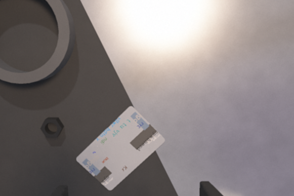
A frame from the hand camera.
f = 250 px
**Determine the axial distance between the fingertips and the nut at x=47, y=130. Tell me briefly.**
Roughly 0.164 meters ahead of the tips.

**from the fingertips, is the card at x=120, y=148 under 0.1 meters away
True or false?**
False.

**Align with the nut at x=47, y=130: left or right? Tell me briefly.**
Left, as far as I can tell.

